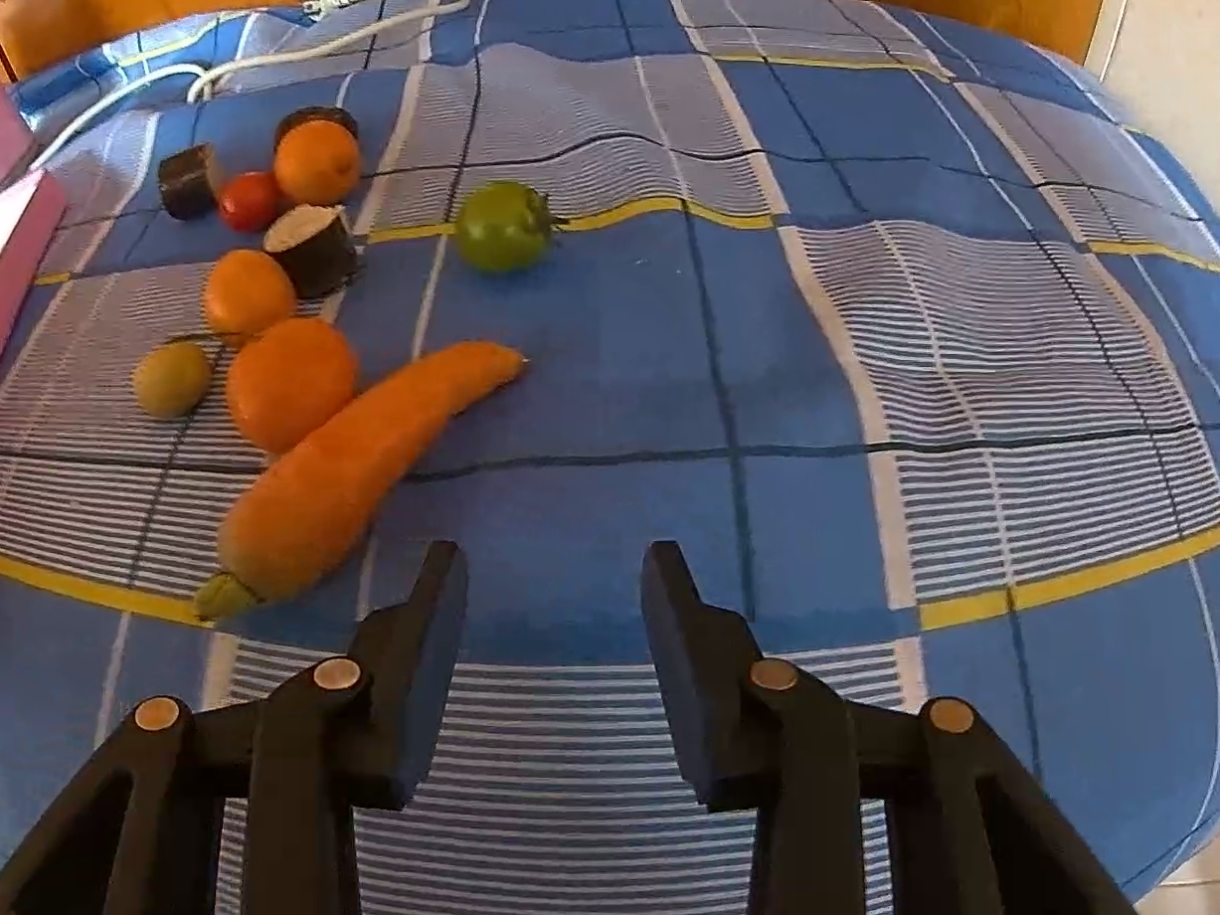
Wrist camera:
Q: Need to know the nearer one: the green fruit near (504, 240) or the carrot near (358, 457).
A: carrot
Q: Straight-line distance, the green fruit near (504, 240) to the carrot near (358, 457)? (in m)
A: 0.086
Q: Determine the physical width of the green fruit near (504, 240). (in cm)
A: 3.4
